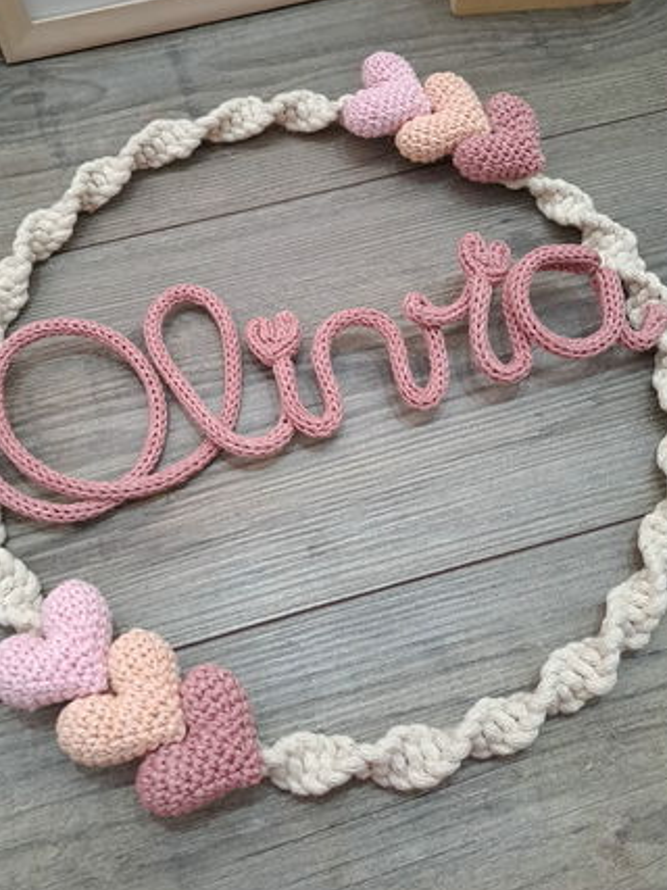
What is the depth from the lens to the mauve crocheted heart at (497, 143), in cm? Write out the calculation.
Opposite edges: (452, 157), (543, 157)
Actual size across the line of sight ~ 4.5 cm
Size in pixels = 543 - 452 = 91 px
Focal length ~ 800 px
Distance from the camera = focal length * actual size / size in pixels = 800 * 4.5 / 91 = 39.6 cm
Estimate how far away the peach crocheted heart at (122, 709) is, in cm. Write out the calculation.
Opposite edges: (120, 634), (120, 765)
Actual size across the line of sight ~ 4.5 cm
Size in pixels = 765 - 634 = 131 px
Distance from the camera = focal length * actual size / size in pixels = 800 * 4.5 / 131 = 27.5 cm
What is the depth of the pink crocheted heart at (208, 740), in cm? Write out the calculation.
Opposite edges: (200, 665), (200, 811)
Actual size across the line of sight ~ 4.9 cm
Size in pixels = 811 - 665 = 146 px
Distance from the camera = focal length * actual size / size in pixels = 800 * 4.9 / 146 = 26.8 cm
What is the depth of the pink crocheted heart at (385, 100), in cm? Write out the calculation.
Opposite edges: (341, 100), (428, 100)
Actual size across the line of sight ~ 4.4 cm
Size in pixels = 428 - 341 = 87 px
Distance from the camera = focal length * actual size / size in pixels = 800 * 4.4 / 87 = 40.5 cm
